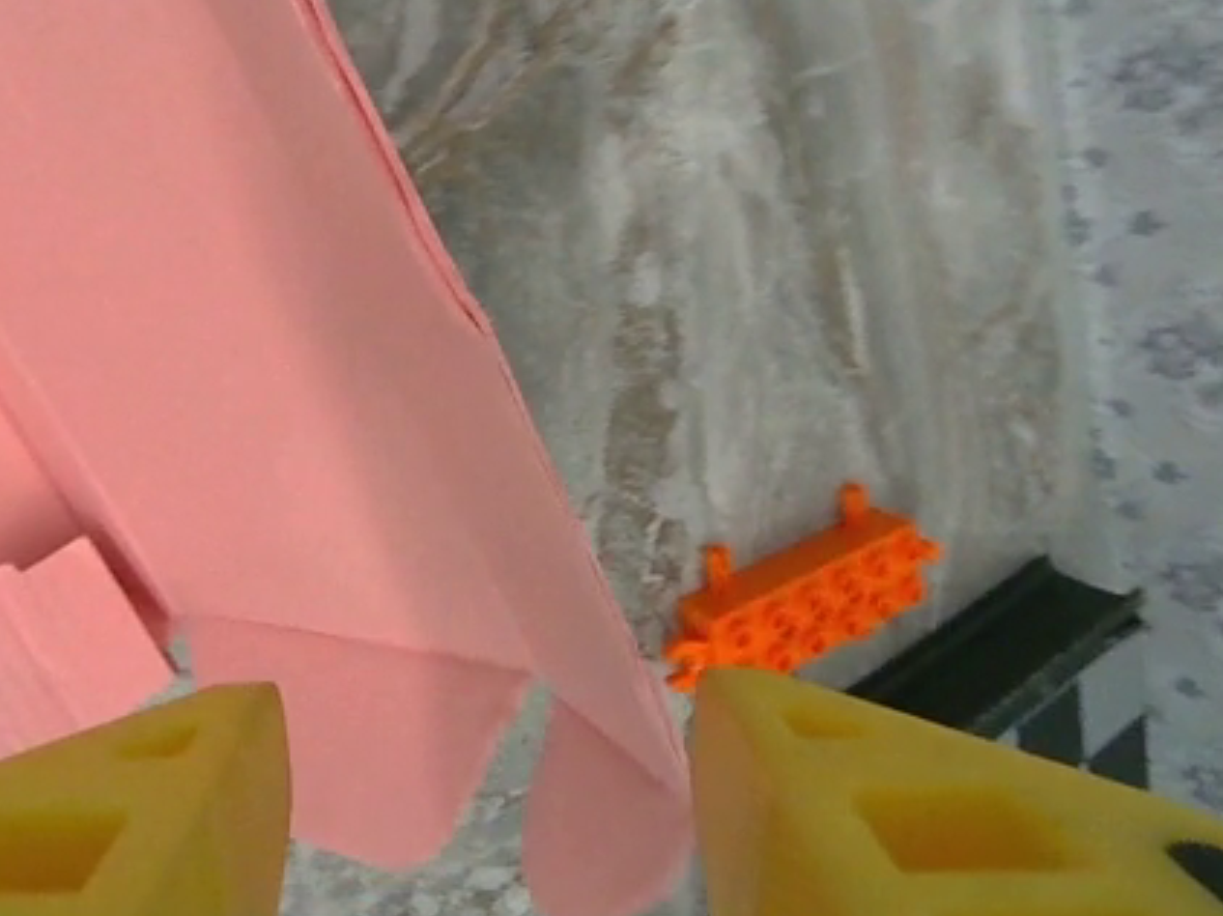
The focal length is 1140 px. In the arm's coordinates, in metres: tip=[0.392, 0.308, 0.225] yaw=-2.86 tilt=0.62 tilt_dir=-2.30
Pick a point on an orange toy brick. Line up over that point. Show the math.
Orange toy brick: pixel (827, 589)
Going straight down, the gripper lands at: (67, 387)
Offset right in the image ≈ 0.244 m
Offset up in the image ≈ -0.103 m
Image right, in the arm's axes = (cos(yaw), sin(yaw)) = (cos(-2.86), sin(-2.86)) = (-0.961, -0.278)
Image up, in the arm's axes = (-sin(yaw), cos(yaw)) = (0.278, -0.961)
Move = offset right × image right + offset up × image up = 0.244 × (-0.961, -0.278) + (-0.103) × (0.278, -0.961) = (-0.263, 0.031) m
Target = tip + move = (0.392, 0.308) + (-0.263, 0.031) = (0.129, 0.339) m
Length of the move = √((-0.263)² + 0.031²) = 0.265 m
Lined up already (within 0.02 m)? 0.265 ≥ 0.02, so no
